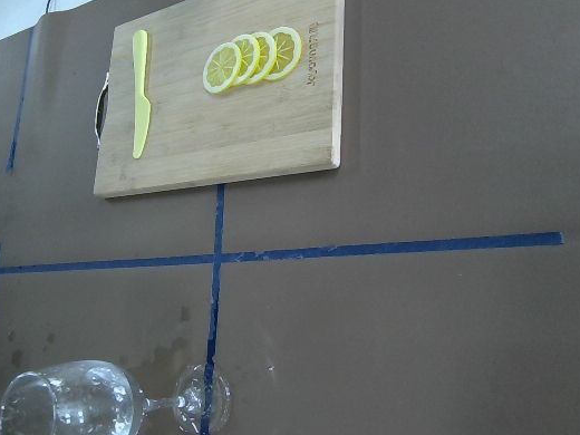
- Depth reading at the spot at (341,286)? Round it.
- Estimated at 47 cm.
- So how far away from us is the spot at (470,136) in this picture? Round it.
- Somewhere near 45 cm.
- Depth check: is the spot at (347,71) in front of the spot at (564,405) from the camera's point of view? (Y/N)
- N
